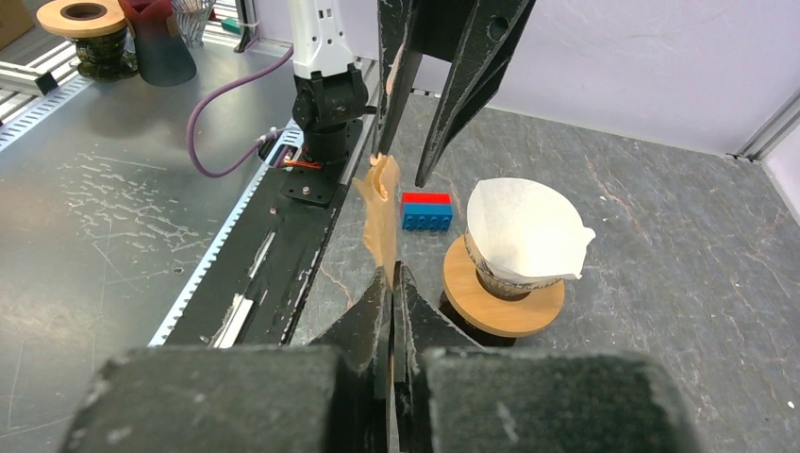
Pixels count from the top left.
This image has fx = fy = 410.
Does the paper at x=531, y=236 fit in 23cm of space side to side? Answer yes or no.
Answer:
Yes
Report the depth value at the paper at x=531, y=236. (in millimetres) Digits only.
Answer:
344
